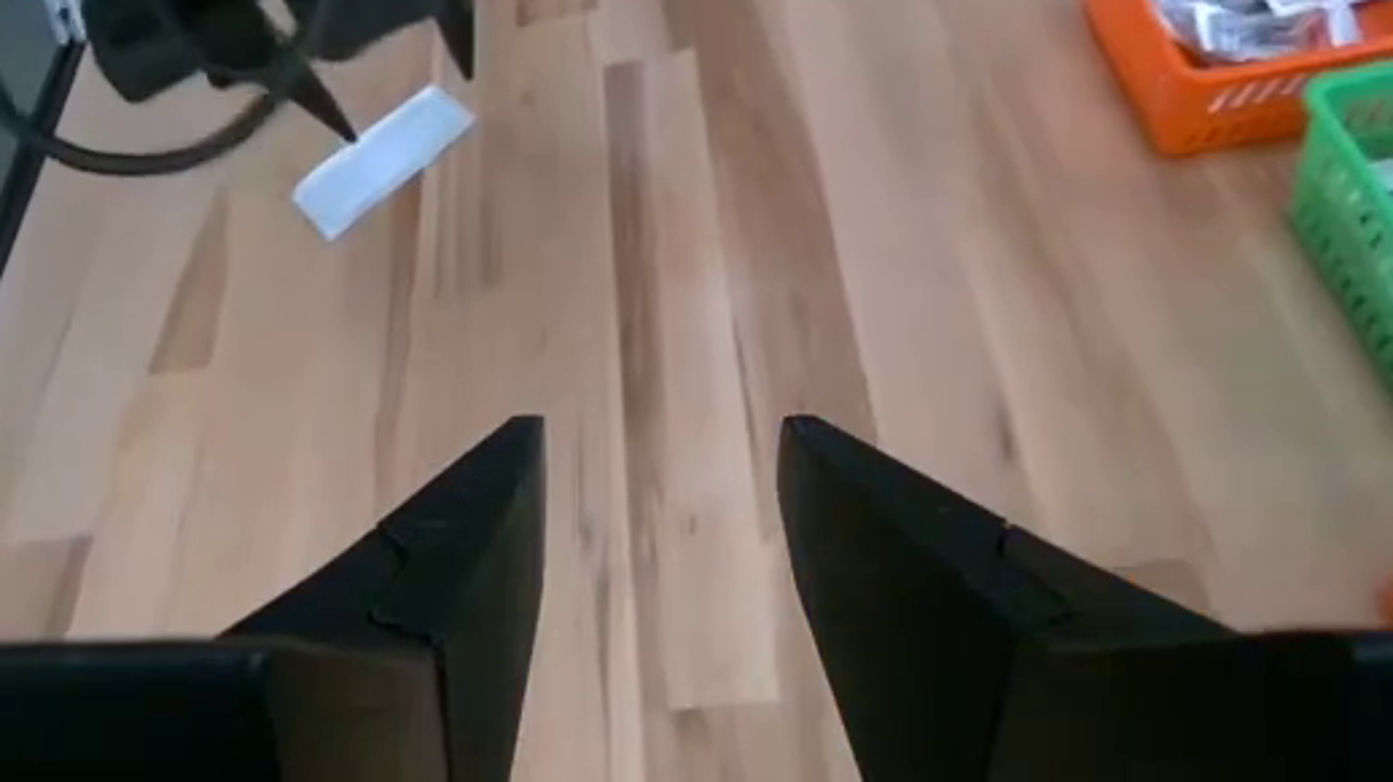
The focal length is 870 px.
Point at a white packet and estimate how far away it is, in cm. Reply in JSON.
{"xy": [1241, 38], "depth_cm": 32.0}
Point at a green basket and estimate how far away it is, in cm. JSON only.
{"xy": [1372, 100], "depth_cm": 26.2}
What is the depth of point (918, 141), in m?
0.351
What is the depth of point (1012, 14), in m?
0.371
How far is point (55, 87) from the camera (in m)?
0.504
